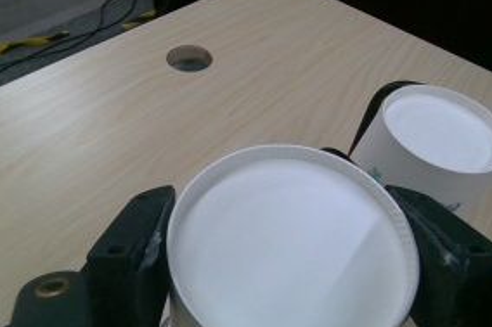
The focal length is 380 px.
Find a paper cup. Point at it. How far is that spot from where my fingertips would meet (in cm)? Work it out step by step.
Where the fingertips would meet: at (275, 213), depth ~ 11.4 cm
Paper cup: at (432, 149), depth ~ 14.9 cm
Forward = object depth - fingertip depth = 14.9 - 11.4 = 3.5 cm
Right of the fingertips ~ 6.6 cm
Down from the fingertips ~ -2.3 cm
Total distance = sqrt(forward**2 + right**2 + down**2) = sqrt(3.5**2 + 6.6**2 + (-2.3)**2) = 7.8 cm
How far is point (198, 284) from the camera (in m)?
0.078
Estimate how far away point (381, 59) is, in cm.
44.3
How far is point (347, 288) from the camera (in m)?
0.078
